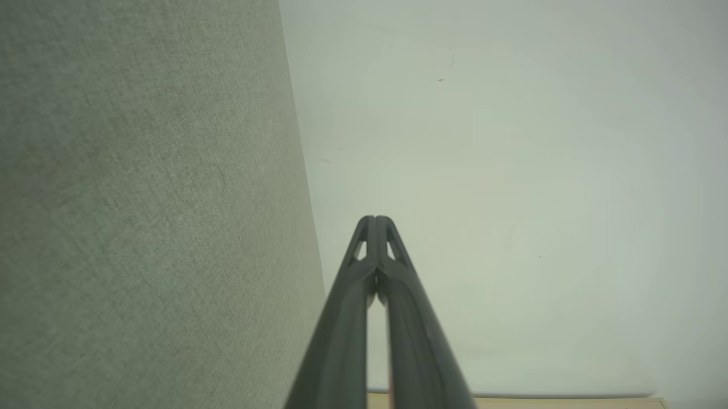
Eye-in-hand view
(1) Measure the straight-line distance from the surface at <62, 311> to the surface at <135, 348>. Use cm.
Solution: Approx. 4.8 centimeters.
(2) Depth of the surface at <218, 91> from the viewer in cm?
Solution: Approx. 20.9 centimeters.
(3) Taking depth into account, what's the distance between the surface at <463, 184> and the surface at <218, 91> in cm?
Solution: Approx. 47.9 centimeters.
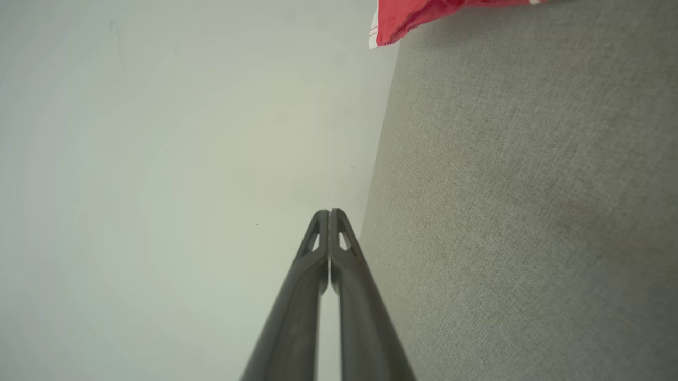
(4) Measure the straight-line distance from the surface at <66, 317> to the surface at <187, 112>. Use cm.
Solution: Approx. 51.1 centimeters.
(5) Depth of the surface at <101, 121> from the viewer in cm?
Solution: Approx. 42.0 centimeters.
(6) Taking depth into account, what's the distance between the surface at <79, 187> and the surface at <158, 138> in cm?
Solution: Approx. 17.5 centimeters.
